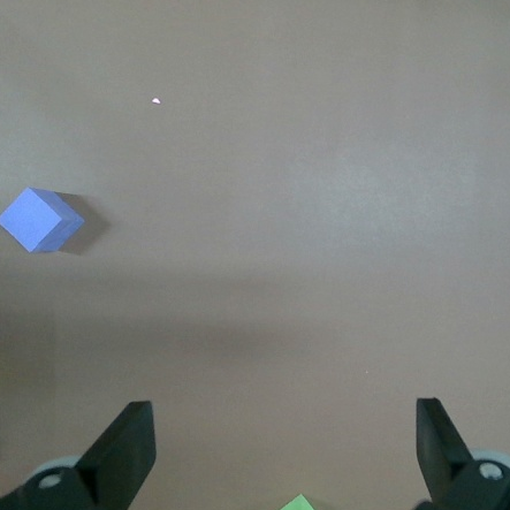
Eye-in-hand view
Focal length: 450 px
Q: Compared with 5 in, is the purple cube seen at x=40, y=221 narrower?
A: Yep.
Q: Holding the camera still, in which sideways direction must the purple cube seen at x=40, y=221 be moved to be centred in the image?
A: right
